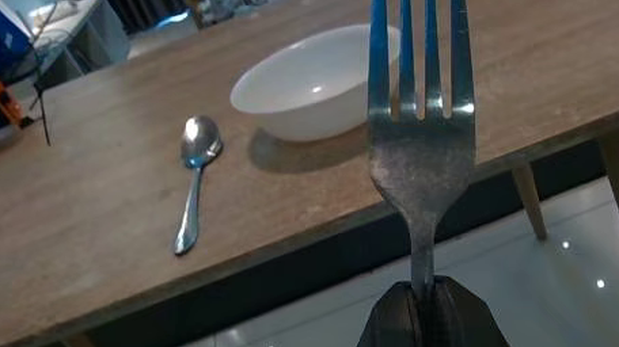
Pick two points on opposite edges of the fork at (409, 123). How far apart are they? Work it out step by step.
True size ≈ 2.3 cm
Edges: (370, 125), (474, 120)
Apparent size = sqrt((474 - 370)^2 + (125 - 120)^2) = 104 px
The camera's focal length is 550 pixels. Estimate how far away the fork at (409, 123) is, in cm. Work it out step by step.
Distance from the camera = focal length * true size / apparent size = 550 * 2.3 / 104 = 12.2 cm
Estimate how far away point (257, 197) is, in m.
0.390
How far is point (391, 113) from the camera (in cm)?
13.9
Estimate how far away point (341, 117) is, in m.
0.402
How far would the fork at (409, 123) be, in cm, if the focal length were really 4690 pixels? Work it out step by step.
Distance from the camera = focal length * true size / apparent size = 4690 * 2.3 / 104 = 103.7 cm
